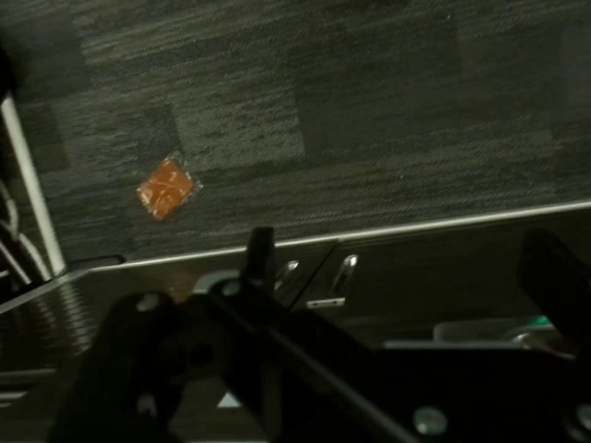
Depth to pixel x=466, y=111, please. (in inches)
Approximately 35.3 in.

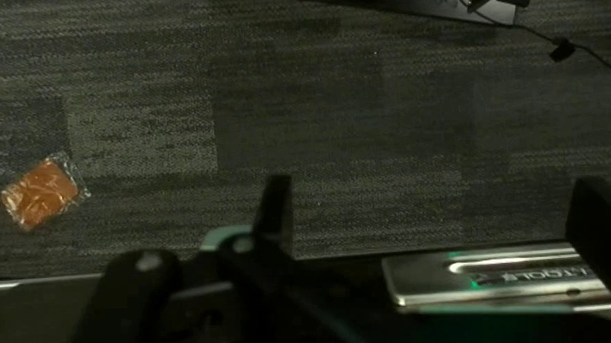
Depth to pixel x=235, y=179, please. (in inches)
Approximately 46.5 in.

